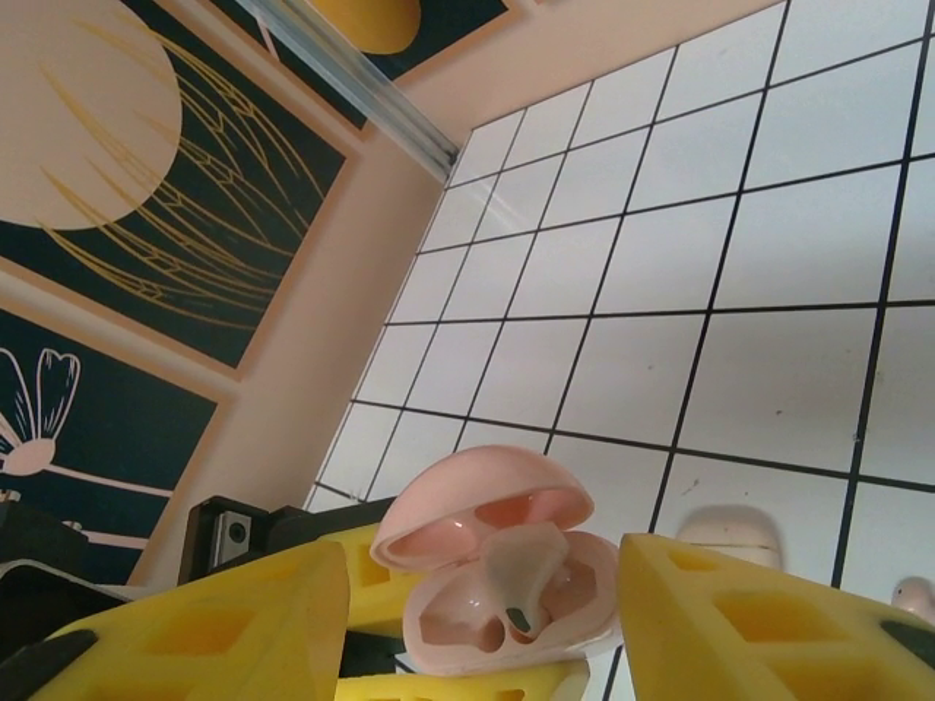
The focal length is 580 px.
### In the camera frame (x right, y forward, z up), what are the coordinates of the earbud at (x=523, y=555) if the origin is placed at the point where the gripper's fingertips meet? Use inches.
(0.3, 0.7, -0.1)

